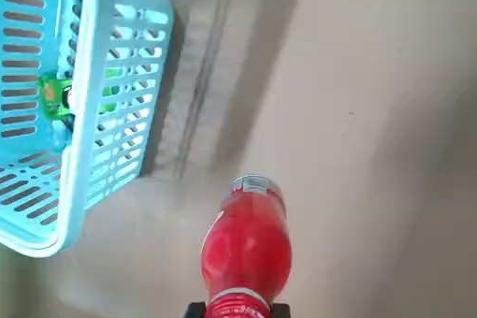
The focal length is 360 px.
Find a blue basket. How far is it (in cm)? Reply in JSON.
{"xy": [89, 25], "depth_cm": 27.5}
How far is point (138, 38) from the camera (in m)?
0.366
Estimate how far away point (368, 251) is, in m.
0.467
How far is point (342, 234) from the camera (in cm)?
46.9
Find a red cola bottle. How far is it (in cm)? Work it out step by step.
Location: (245, 252)
Endpoints: (203, 276), (287, 277)
Size in pixels = sqrt((287 - 203)**2 + (277 - 276)**2) = 84 px
Real size ~ 4.2 cm
Depth = focal length * real size / size in pixels = 360 * 4.2 / 84 = 18.0 cm
